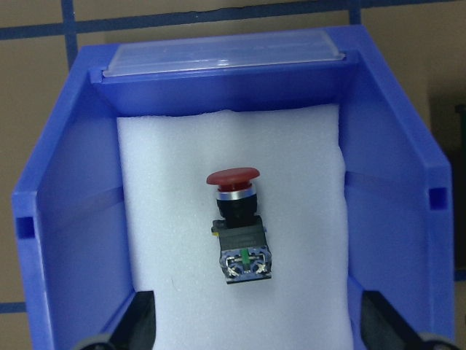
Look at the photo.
At full length, the red-capped button @ (235, 179) measures close to 3.5 cm.
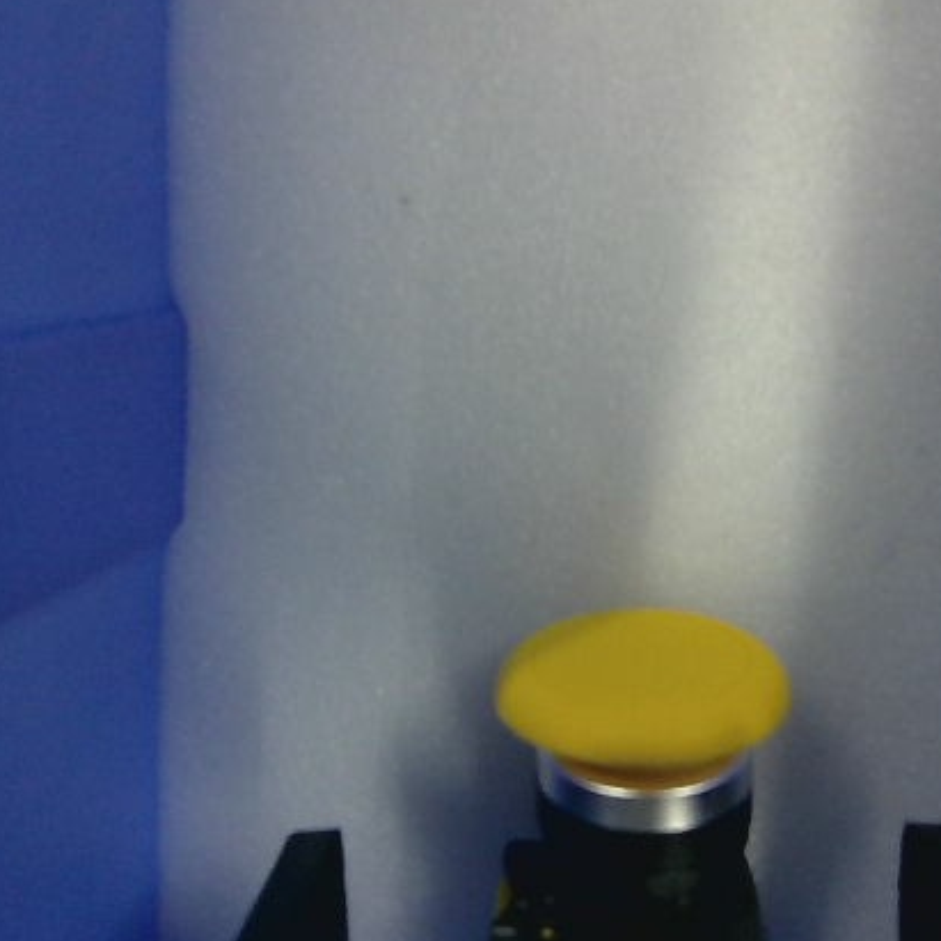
At full length, the yellow-capped button @ (639, 694) measures close to 4.2 cm.
